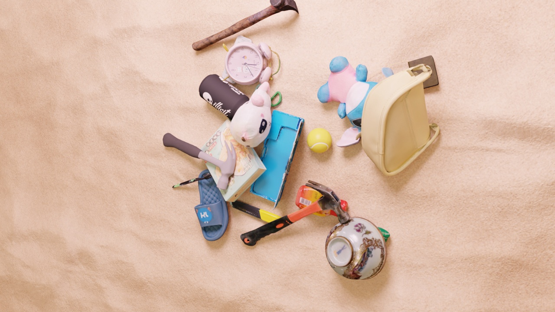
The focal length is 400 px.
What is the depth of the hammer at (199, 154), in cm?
115.1
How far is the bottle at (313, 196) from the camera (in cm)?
105.7
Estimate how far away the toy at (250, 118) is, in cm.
105.2
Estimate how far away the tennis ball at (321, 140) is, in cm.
104.1
